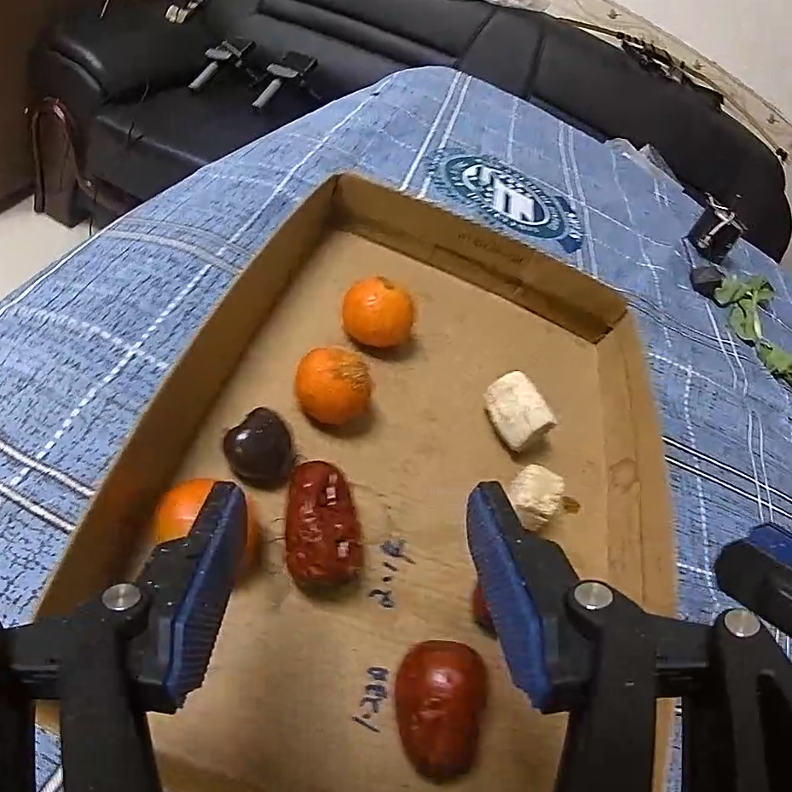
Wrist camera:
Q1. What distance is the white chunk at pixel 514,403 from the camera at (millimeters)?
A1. Roughly 230 mm

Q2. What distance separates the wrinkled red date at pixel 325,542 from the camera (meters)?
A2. Roughly 0.158 m

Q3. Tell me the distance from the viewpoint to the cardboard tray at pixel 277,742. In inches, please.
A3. Roughly 5.2 in

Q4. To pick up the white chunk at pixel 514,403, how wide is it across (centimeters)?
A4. Roughly 2.6 cm

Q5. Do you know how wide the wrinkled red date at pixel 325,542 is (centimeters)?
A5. Roughly 2.4 cm

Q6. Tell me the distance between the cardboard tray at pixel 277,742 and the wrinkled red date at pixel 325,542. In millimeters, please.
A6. Roughly 70 mm

